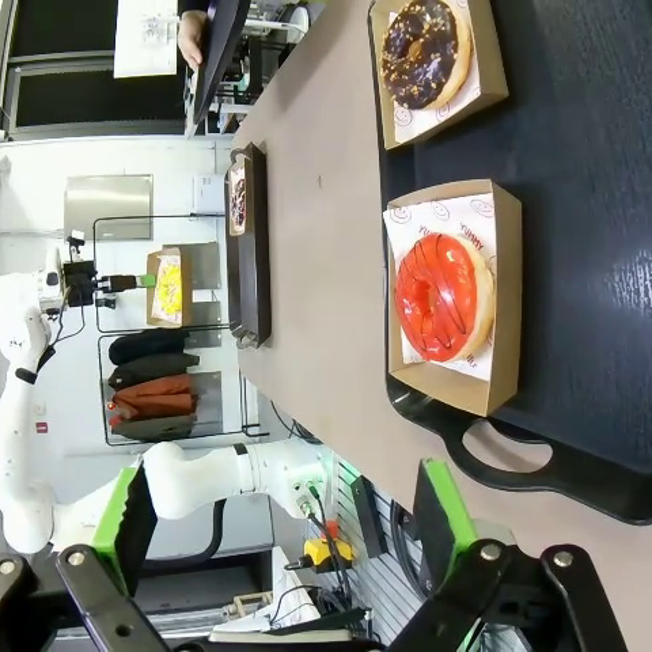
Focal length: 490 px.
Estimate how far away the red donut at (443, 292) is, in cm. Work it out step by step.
True size ~ 8.6 cm
Opposite edges: (444, 235), (444, 360)
Size in the image = 360 - 235 = 125 px
Depth = focal length * true size / size in the image = 490 * 8.6 / 125 = 33.7 cm
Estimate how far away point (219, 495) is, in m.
1.013
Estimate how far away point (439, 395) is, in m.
0.344
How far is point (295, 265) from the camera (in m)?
0.743
